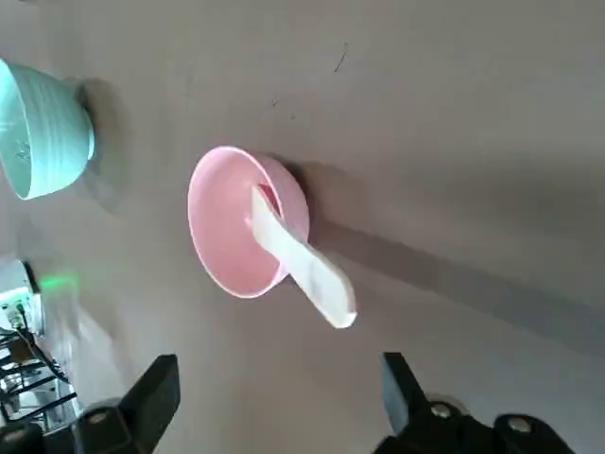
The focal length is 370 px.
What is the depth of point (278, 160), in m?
0.322
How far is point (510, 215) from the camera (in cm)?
20.8
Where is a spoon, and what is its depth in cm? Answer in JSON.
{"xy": [324, 283], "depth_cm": 17.5}
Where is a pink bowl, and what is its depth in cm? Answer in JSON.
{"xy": [225, 175], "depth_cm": 31.9}
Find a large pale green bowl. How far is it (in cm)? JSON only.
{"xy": [47, 136], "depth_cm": 48.5}
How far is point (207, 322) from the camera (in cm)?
45.0
